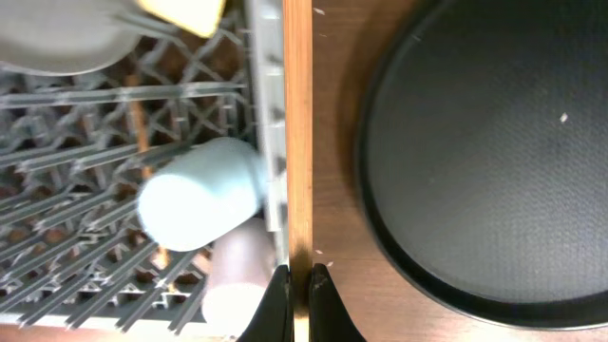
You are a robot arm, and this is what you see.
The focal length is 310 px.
**Question:** how far behind the small light blue cup at x=199, y=194, depth-wise, is the small pink cup at x=237, y=284 (inches)?
**Answer:** 1.8 in

**Question:** Which is the closer of the two, the blurred brownish stick at x=141, y=120 or the thin wooden chopstick at x=296, y=142?
**Answer:** The thin wooden chopstick

**Question:** How far does the pale grey-green round plate at x=66, y=47 lie from the point of view of this shot (inches)?
**Answer:** 8.8 in

**Question:** Work out whether pixel x=56, y=208 or pixel x=85, y=51 is the more distant one.
**Answer:** Pixel x=56, y=208

**Question:** Next, the distance between pixel x=21, y=77 and the blurred brownish stick at x=141, y=120. Report lengths in inches.
**Answer:** 5.2 in

**Question:** Pixel x=114, y=312 or pixel x=21, y=77, which one's closer?
**Answer:** Pixel x=21, y=77

